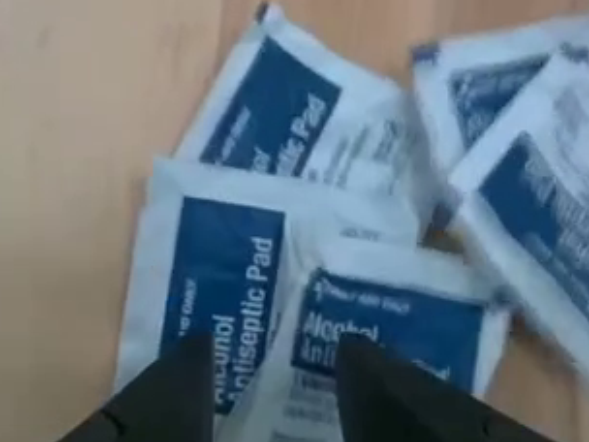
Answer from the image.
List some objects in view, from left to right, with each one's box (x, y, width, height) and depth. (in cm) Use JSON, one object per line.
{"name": "blue white alcohol packet", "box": [114, 159, 306, 262], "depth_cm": 11.2}
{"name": "blue white alcohol packet", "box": [174, 4, 262, 219], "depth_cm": 11.9}

